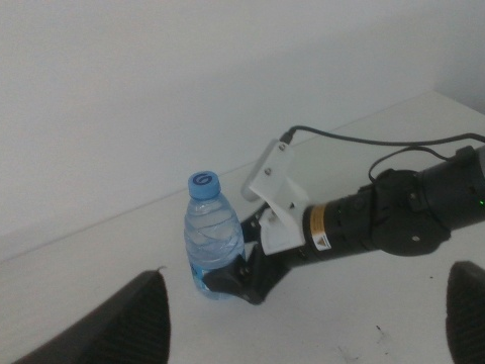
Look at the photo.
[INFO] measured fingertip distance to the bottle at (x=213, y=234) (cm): 37
